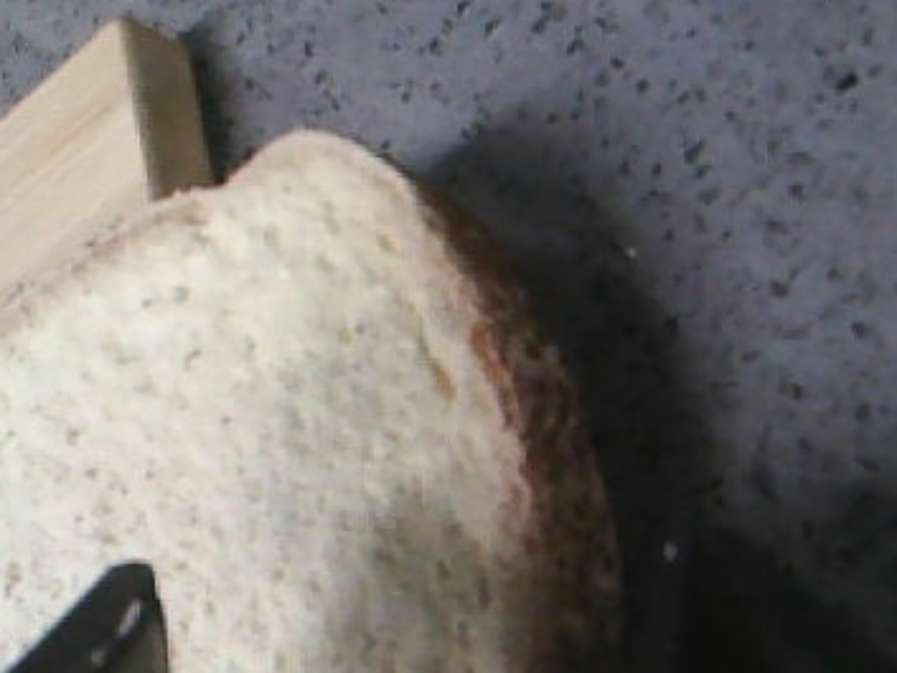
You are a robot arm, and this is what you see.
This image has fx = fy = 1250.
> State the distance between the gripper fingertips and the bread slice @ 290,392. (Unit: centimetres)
Looks like 4.5 cm.
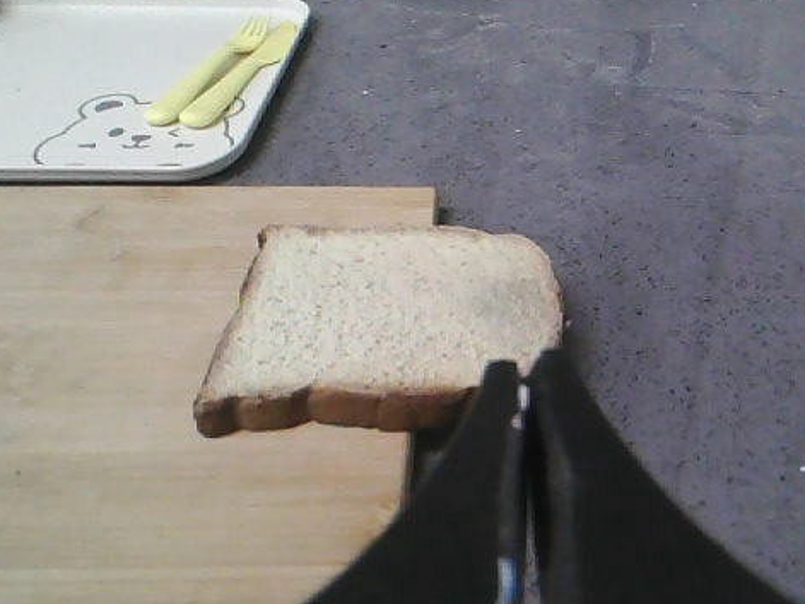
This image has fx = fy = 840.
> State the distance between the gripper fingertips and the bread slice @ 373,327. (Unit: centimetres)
Looks like 23.4 cm.
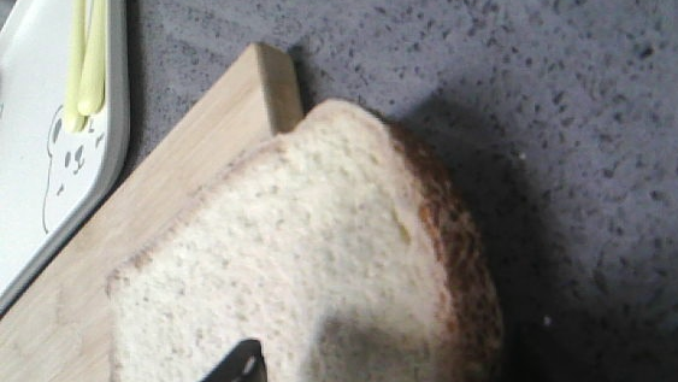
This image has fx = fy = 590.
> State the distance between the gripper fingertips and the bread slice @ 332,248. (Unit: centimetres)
Looks like 3.2 cm.
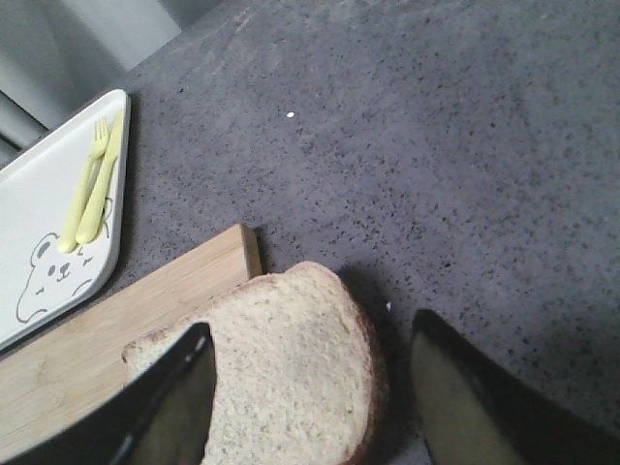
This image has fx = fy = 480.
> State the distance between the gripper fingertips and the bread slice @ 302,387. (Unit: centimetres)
Looks like 9.4 cm.
